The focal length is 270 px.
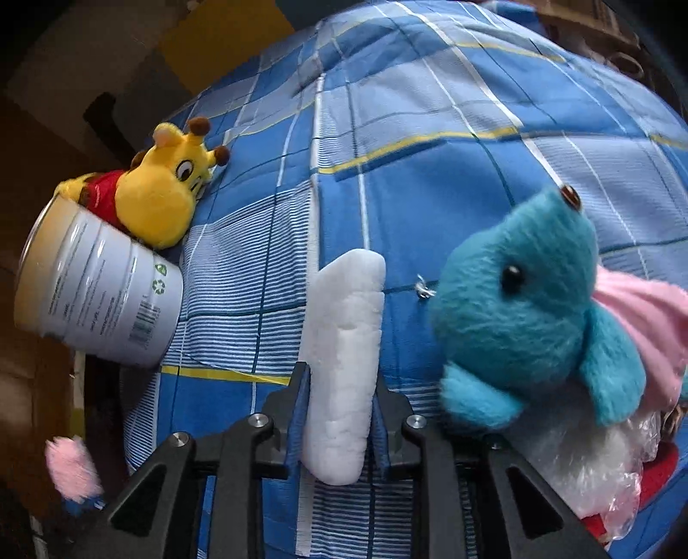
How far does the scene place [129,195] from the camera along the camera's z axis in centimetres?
17.9

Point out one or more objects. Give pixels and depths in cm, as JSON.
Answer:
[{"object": "white foam sponge block", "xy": [344, 344], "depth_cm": 9.6}, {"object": "blue checked bed cover", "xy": [430, 180], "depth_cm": 15.0}]

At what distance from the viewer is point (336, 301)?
0.338ft

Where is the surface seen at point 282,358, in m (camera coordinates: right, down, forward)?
(-0.033, 0.035, 0.152)

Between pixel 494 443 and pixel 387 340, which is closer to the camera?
pixel 494 443

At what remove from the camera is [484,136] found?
0.141 meters

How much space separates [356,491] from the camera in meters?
0.106

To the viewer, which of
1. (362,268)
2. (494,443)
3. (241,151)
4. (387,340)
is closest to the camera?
(494,443)

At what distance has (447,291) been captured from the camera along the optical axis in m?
0.081

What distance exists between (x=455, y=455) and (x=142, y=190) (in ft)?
0.955

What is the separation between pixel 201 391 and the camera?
171 millimetres

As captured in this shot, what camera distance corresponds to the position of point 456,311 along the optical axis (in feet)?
0.249

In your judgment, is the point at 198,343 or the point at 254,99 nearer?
the point at 198,343

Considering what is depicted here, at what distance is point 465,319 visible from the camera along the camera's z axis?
72 mm

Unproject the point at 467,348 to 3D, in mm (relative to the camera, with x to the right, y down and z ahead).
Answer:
(39, 14, 71)

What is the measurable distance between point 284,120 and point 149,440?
15.33 inches

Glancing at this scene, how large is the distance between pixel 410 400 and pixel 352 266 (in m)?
0.068

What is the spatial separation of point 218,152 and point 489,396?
333 mm
